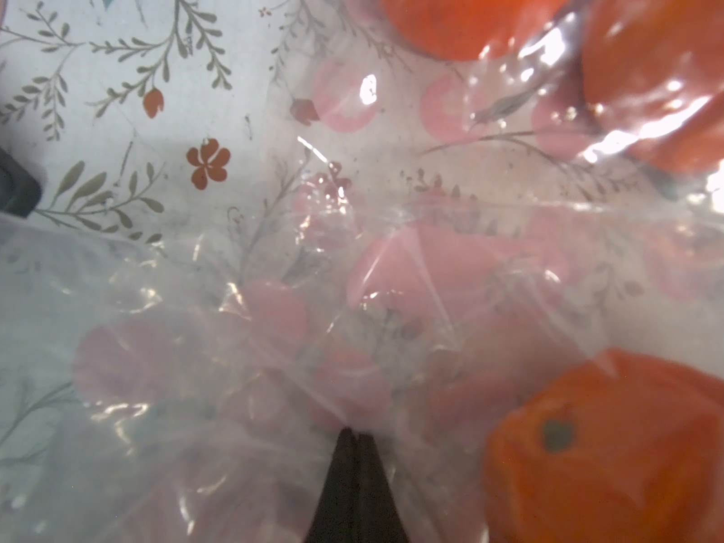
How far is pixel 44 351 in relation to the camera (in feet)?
0.332

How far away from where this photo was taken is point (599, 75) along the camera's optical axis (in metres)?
0.100

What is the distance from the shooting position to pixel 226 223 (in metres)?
0.106

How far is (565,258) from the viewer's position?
0.103 m

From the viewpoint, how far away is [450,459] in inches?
3.88

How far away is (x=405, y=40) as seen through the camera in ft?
0.370

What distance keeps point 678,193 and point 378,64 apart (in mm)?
110

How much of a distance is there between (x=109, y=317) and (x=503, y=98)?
0.155 meters

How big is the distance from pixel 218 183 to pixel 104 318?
5.9cm

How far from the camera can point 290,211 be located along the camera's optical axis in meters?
0.107

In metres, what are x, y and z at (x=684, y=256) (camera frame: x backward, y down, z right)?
(-0.103, -0.005, 0.105)

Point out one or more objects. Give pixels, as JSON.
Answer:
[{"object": "orange", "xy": [614, 451]}]

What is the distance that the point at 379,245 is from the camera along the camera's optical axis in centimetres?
10.5

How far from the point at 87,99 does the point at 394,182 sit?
11.9 centimetres

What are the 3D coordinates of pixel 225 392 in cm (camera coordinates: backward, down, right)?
(-9.9, 3.8, -4.5)
